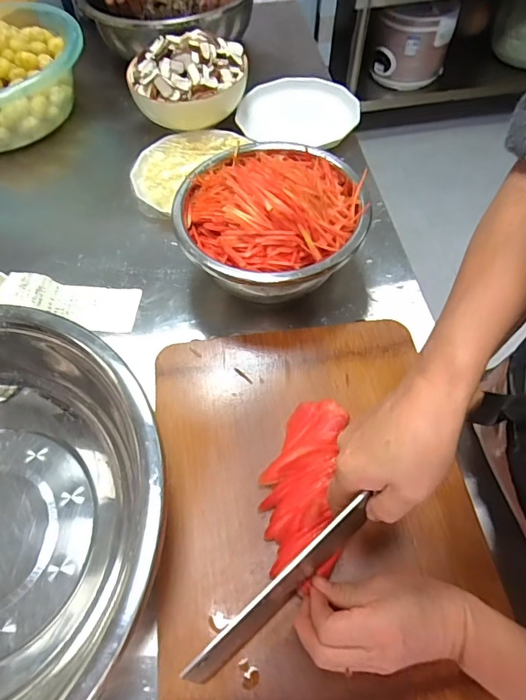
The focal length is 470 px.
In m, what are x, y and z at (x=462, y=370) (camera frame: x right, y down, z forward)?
(0.125, 0.012, 0.304)

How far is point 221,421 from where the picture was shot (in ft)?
1.602

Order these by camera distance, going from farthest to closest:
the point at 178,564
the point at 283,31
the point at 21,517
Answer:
the point at 283,31
the point at 21,517
the point at 178,564

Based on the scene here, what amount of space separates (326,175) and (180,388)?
1.024 feet

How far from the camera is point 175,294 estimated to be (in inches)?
23.82

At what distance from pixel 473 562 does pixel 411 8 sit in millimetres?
1469

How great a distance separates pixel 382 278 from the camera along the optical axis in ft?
1.980

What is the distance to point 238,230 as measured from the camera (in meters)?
0.512

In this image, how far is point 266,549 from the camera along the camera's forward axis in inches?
16.68

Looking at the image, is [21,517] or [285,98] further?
[285,98]

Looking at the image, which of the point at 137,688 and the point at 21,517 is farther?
the point at 21,517

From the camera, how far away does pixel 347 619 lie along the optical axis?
1.135 ft

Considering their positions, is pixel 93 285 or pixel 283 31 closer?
pixel 93 285

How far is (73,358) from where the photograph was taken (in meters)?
0.445

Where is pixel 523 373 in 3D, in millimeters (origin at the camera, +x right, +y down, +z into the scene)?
(209, 19, 393)

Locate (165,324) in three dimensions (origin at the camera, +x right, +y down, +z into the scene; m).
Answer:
(-0.127, -0.033, 0.588)

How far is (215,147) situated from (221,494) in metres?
0.533

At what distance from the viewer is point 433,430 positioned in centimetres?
30.5

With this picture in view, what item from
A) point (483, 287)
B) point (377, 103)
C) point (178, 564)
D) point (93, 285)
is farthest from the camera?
point (377, 103)

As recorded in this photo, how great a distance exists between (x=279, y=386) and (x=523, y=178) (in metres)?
0.284

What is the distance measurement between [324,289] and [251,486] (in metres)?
0.266

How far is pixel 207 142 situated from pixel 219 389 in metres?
0.436

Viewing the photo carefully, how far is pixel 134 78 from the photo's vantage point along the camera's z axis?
2.352ft
